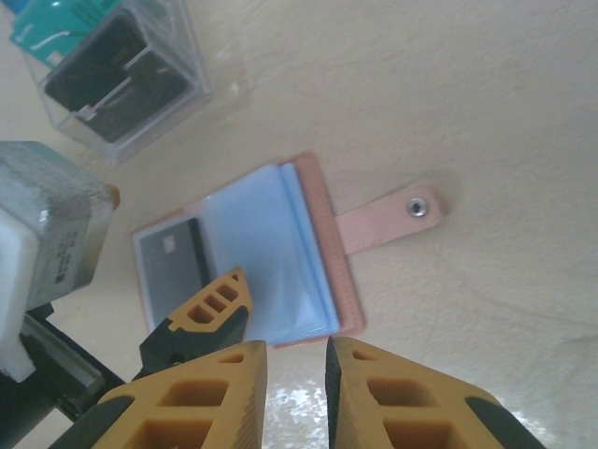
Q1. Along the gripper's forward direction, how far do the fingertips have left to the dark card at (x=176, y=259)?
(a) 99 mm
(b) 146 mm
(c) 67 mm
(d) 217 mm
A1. b

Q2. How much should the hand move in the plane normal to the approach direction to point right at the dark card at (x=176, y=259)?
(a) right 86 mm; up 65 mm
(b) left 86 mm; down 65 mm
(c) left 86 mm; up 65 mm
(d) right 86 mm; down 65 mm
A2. b

